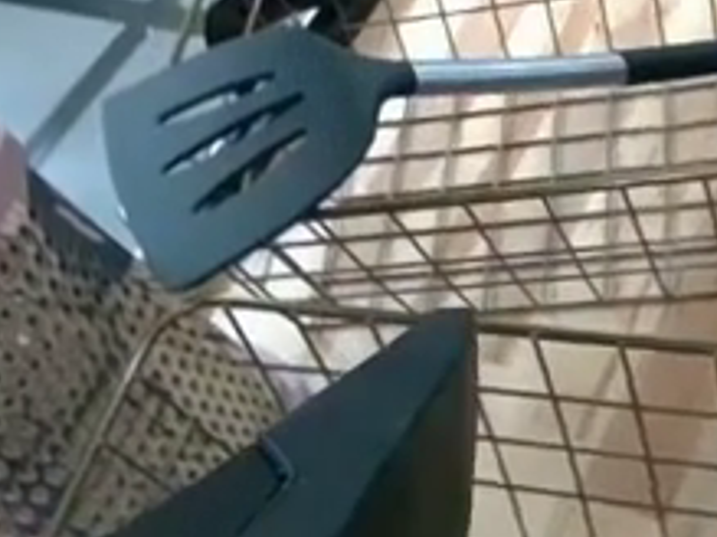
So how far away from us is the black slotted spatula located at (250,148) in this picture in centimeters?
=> 42.3
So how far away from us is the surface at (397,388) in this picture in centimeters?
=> 8.9
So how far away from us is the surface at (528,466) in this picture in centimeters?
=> 44.5
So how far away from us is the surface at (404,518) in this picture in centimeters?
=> 8.1
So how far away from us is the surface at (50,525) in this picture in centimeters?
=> 37.4
